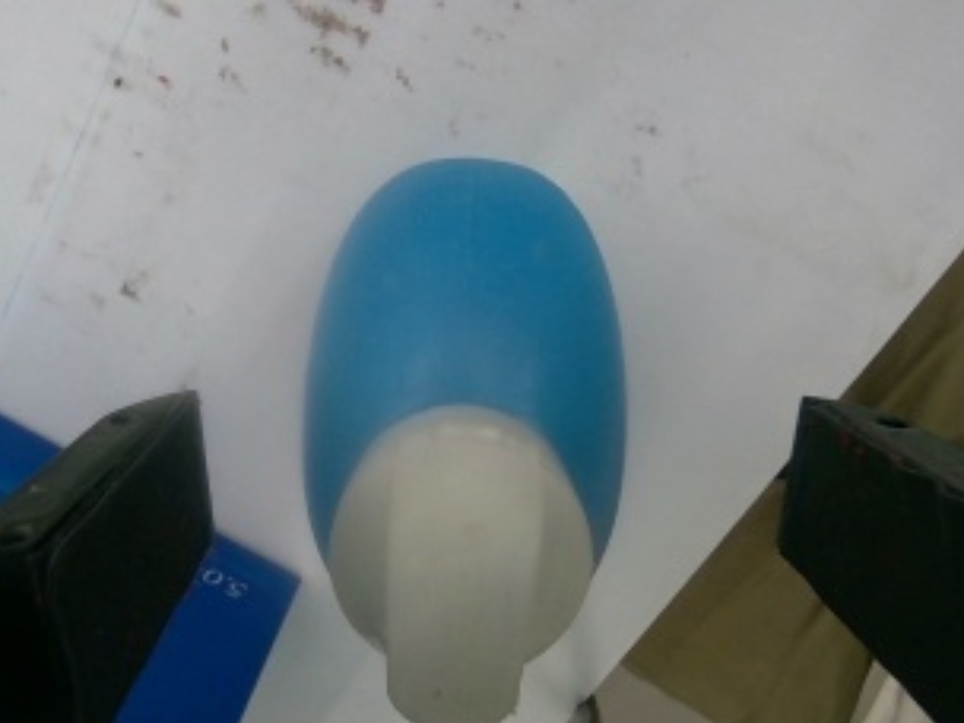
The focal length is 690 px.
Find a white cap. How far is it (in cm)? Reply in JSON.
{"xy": [461, 553], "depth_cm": 7.5}
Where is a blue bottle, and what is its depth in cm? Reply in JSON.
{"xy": [464, 426], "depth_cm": 8.4}
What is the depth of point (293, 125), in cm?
24.8
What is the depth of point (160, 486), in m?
0.085
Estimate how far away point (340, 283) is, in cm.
10.8
